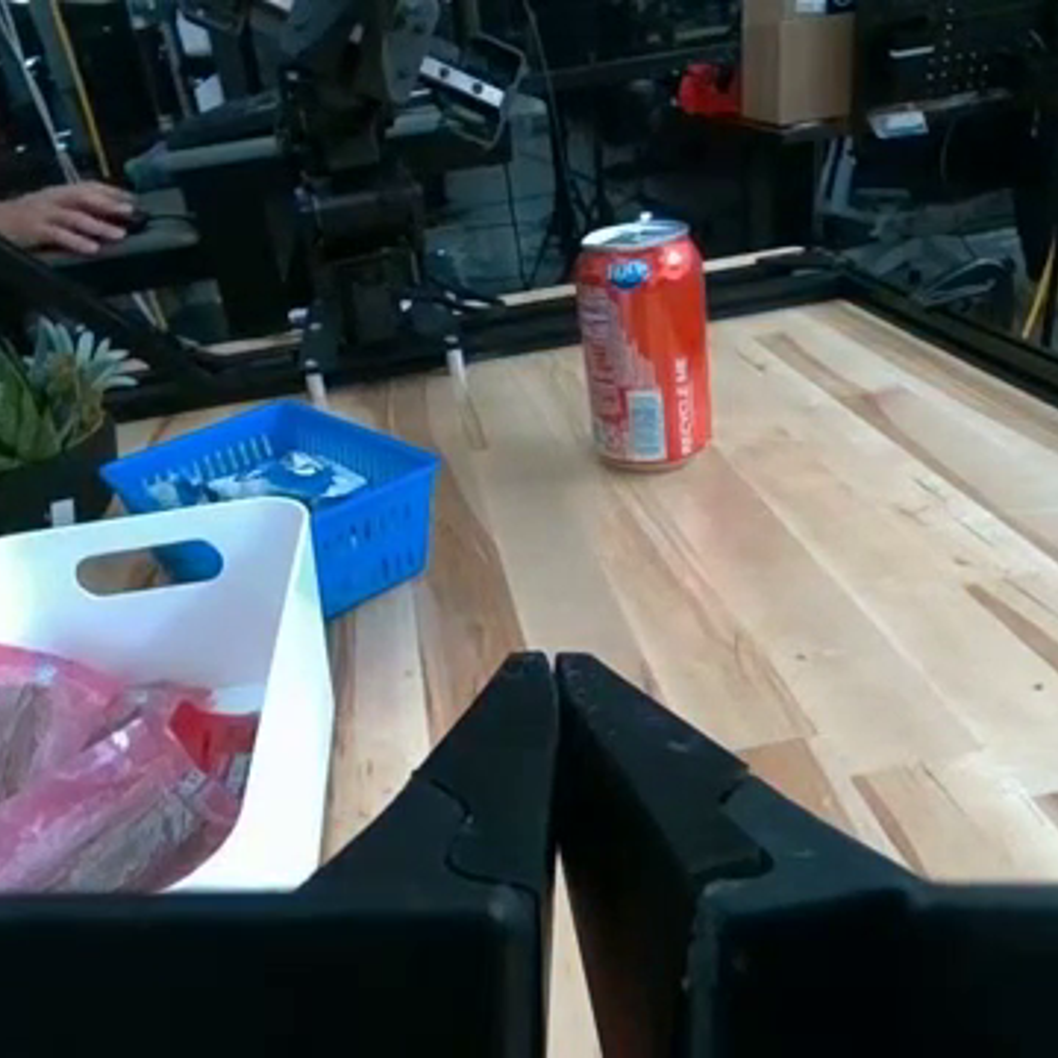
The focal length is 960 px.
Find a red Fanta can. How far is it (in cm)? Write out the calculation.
Position in the image: (639, 265)
Edge pixels: (634, 225), (656, 468)
Span in pixels = sqrt((656 - 634)^2 + (468 - 225)^2) = 244 px
Physical span: about 12.6 cm
Depth = focal length * physical span / span in pixels = 960 * 12.6 / 244 = 49.6 cm
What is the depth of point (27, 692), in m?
0.335
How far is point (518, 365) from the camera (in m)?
0.710
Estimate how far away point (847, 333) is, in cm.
67.3
